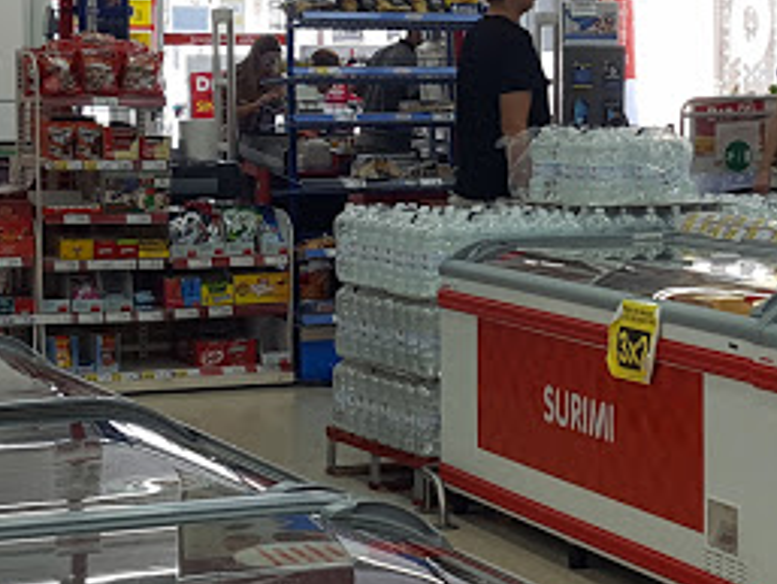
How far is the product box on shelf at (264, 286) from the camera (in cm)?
964.1
